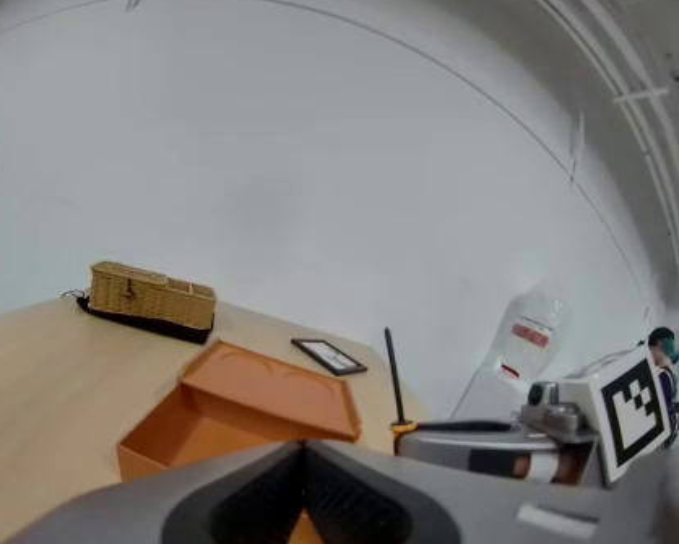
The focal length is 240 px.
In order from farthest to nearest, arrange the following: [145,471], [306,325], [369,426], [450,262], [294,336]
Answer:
[450,262], [306,325], [294,336], [369,426], [145,471]

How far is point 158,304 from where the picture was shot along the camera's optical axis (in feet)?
1.530

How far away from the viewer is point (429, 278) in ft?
3.550

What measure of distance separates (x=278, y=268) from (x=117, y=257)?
0.671 m

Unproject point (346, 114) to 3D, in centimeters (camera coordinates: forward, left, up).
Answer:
(94.9, -4.7, 63.5)

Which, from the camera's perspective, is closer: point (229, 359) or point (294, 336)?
point (229, 359)

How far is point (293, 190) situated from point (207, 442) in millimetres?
865

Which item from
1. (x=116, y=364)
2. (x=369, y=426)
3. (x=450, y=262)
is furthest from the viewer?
(x=450, y=262)

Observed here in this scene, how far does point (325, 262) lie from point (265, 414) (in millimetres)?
743

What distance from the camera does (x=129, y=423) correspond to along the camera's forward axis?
0.186 metres

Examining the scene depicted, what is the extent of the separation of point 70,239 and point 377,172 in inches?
52.14

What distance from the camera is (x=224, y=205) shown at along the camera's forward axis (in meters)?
0.855

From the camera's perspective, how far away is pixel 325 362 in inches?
24.57

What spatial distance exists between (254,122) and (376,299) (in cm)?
84.8

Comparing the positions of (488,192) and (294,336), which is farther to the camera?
(488,192)

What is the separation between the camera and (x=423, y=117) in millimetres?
1035

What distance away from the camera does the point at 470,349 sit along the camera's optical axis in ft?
3.877

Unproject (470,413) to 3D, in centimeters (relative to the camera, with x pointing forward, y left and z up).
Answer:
(111.0, -72.1, -70.1)

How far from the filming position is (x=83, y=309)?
1.203 feet

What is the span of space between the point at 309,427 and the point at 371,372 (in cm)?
50.2

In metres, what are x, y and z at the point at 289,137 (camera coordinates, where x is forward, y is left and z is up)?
(0.901, 0.171, 0.523)

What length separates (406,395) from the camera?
2.106ft

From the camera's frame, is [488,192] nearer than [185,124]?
No
